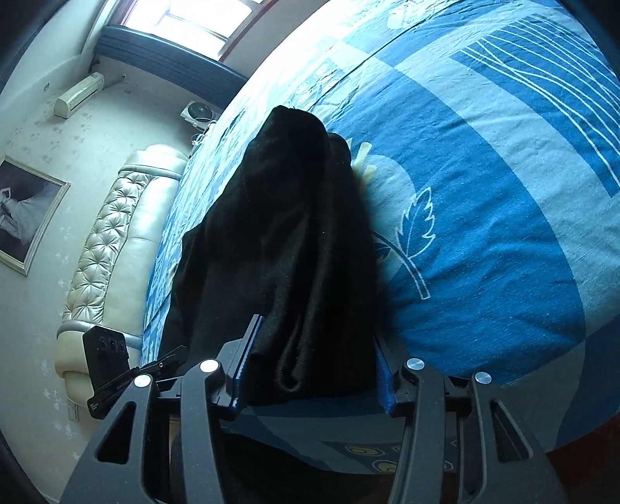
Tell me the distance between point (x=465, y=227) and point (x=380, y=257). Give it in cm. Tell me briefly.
Taking depth into account, point (x=465, y=227) and point (x=380, y=257) are 5.0 cm apart.

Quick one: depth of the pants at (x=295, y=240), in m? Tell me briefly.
In this image, the depth of the pants at (x=295, y=240) is roughly 0.127 m.

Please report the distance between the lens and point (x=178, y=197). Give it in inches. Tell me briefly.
From where the picture was taken, point (x=178, y=197) is about 52.3 in away.

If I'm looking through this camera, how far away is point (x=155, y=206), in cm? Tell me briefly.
Point (x=155, y=206) has a depth from the camera of 136.3 cm.

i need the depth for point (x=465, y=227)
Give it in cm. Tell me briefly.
Point (x=465, y=227) appears at a camera distance of 9.4 cm.

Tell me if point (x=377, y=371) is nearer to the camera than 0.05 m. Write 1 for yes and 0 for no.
0

